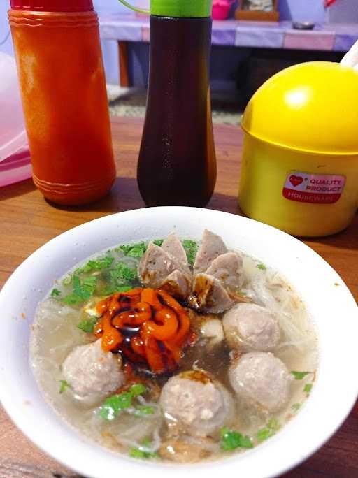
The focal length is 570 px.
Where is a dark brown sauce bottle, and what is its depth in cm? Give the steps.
Location: (178, 116)
Edge pixels: (175, 204), (181, 18)
Span in the image = sqrt((181 - 175)**2 + (204 - 18)**2) = 186 px
Physical span ~ 16.0 cm
Distance = focal length * physical span / span in the image = 570 * 16.0 / 186 = 49.0 cm
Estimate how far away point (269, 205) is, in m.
0.510
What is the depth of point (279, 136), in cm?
47.1
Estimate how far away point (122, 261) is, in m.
0.459
